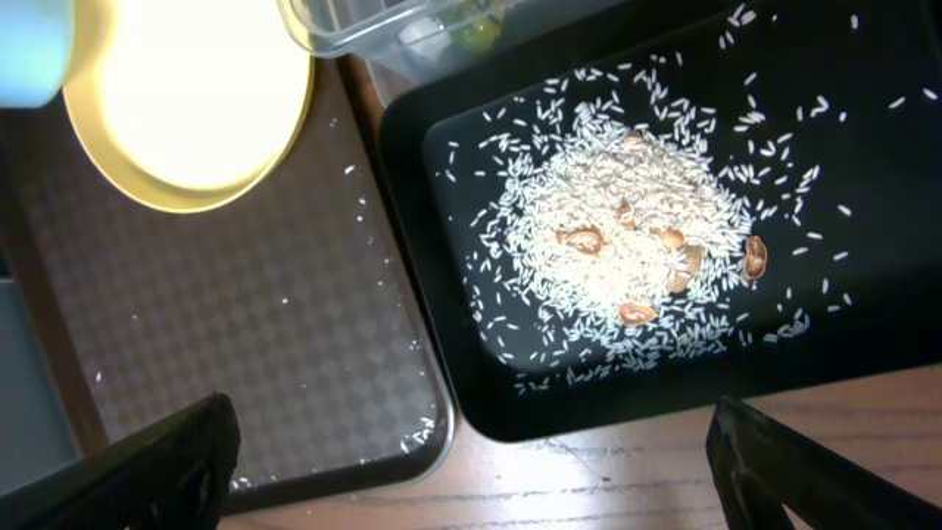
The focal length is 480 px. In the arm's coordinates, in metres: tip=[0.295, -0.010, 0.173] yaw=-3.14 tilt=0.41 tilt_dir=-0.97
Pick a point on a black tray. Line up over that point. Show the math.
Black tray: at (872, 65)
Going straight down, the gripper lands at: (544, 298)
Offset right in the image ≈ 0.147 m
Offset up in the image ≈ 0.117 m
Image right, in the arm's axes = (cos(yaw), sin(yaw)) = (cos(-3.14), sin(-3.14)) = (-1.000, -0.002)
Image up, in the arm's axes = (-sin(yaw), cos(yaw)) = (0.002, -1.000)
Move = offset right × image right + offset up × image up = 0.147 × (-1.000, -0.002) + 0.117 × (0.002, -1.000) = (-0.147, -0.117) m
Goal = tip + move = (0.295, -0.010) + (-0.147, -0.117) = (0.148, -0.127) m
Distance to move = √((-0.147)² + (-0.117)²) = 0.188 m
Lined up to begin with (within 0.02 m)? 0.188 ≥ 0.02, so no
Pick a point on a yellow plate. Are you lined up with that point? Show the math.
Yellow plate: at (192, 80)
Going straight down, the gripper lands at: (544, 298)
Offset right in the image ≈ -0.231 m
Offset up in the image ≈ 0.133 m
Image right, in the arm's axes = (cos(yaw), sin(yaw)) = (cos(-3.14), sin(-3.14)) = (-1.000, -0.002)
Image up, in the arm's axes = (-sin(yaw), cos(yaw)) = (0.002, -1.000)
Move = offset right × image right + offset up × image up = -0.231 × (-1.000, -0.002) + 0.133 × (0.002, -1.000) = (0.231, -0.133) m
Goal = tip + move = (0.295, -0.010) + (0.231, -0.133) = (0.526, -0.143) m
Distance to move = √(0.231² + (-0.133)²) = 0.267 m
Lined up (within 0.02 m)? 0.267 ≥ 0.02, so no
